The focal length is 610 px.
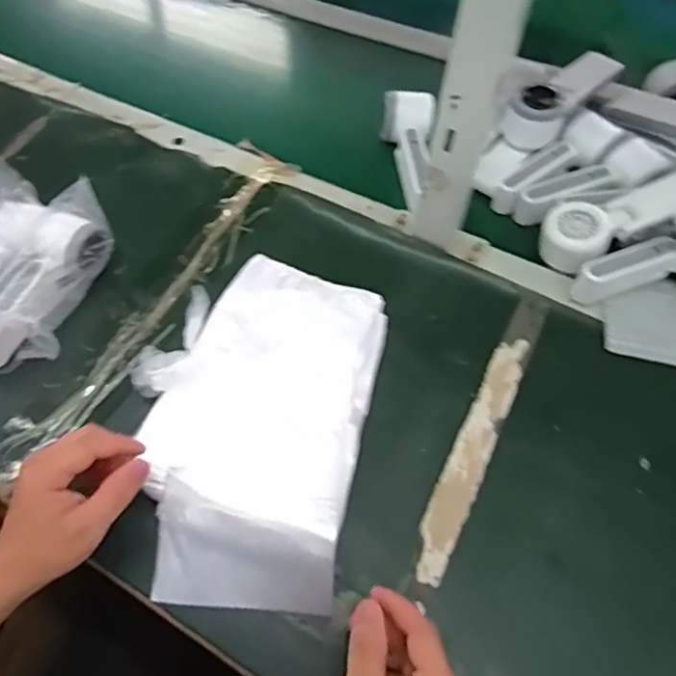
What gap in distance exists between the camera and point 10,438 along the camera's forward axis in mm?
501

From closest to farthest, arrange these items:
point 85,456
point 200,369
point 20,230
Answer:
1. point 85,456
2. point 200,369
3. point 20,230

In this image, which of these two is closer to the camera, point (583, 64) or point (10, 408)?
point (10, 408)

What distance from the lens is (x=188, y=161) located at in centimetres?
68.0

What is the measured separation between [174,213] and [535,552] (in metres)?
0.47

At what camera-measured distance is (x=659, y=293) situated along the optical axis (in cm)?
61.9

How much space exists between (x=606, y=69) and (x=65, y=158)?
63.1 centimetres

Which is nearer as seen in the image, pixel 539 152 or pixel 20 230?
pixel 20 230

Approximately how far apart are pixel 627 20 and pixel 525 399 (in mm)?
813

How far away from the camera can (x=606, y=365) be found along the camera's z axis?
56.9 cm

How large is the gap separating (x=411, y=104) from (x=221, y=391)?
0.40 metres

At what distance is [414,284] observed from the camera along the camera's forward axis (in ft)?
1.98

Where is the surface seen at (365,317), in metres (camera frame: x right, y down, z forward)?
(0.023, -0.019, 0.533)

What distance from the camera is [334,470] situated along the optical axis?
465mm

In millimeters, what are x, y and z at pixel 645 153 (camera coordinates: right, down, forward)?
(320, -195, 654)

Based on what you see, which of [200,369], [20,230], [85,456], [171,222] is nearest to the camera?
[85,456]

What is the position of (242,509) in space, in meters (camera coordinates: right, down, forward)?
(-0.071, 0.123, 0.450)

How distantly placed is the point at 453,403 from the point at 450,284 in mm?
123

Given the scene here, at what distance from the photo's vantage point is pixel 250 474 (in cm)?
46.1

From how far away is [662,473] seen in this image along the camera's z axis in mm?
530

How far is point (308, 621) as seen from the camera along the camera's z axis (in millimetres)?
456

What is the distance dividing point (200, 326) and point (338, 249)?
0.574ft

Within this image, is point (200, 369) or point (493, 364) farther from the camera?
point (493, 364)
